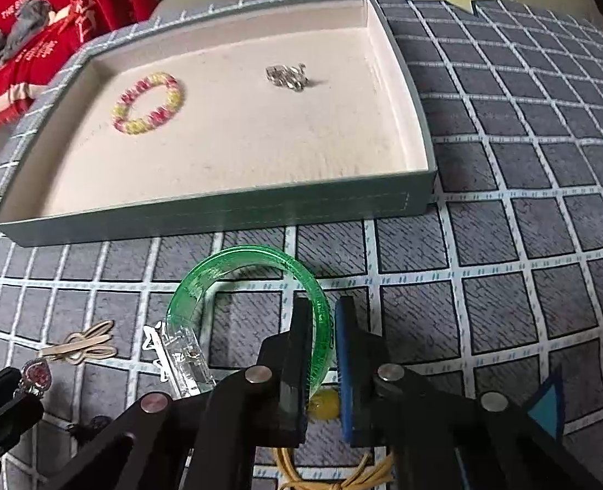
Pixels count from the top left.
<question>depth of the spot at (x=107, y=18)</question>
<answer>about 611 mm</answer>
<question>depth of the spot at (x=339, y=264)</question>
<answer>about 158 mm</answer>
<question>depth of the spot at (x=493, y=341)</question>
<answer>about 128 mm</answer>
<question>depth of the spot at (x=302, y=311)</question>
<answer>about 113 mm</answer>
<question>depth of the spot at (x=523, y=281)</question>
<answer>about 138 mm</answer>
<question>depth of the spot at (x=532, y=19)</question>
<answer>about 254 mm</answer>
